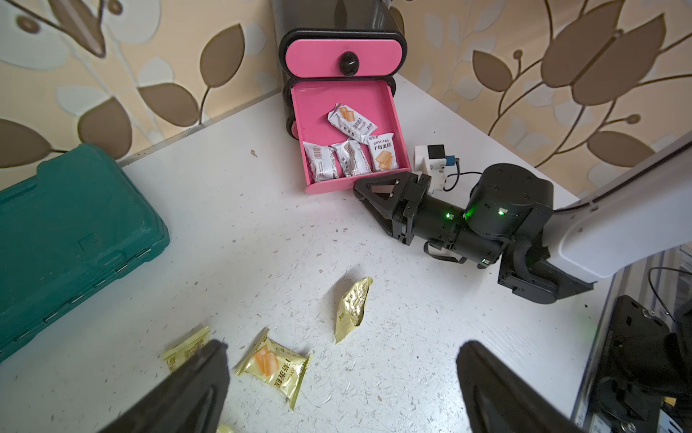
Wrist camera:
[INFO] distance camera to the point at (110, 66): 0.34 metres
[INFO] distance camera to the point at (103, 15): 0.31 metres
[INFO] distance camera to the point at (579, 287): 0.26 metres
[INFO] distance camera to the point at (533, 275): 0.27 metres
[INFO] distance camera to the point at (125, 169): 0.40 metres
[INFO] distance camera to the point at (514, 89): 0.54 metres
